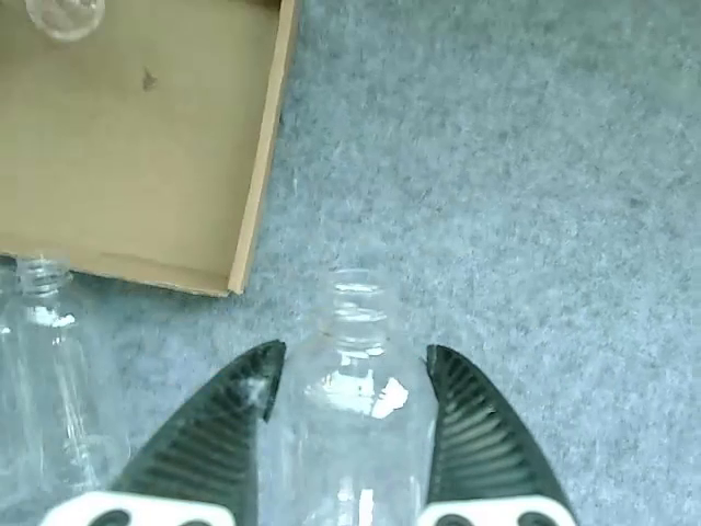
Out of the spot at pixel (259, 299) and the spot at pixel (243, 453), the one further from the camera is the spot at pixel (259, 299).
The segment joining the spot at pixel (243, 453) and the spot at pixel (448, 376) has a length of 4.7 cm.
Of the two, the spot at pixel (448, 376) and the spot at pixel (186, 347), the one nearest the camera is the spot at pixel (448, 376).
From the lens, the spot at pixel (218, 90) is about 25.4 cm away.
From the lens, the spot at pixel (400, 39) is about 26.3 cm away.
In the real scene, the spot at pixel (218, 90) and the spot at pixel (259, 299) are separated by 11.0 cm, point to point.
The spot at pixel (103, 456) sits 26.1 cm from the camera.
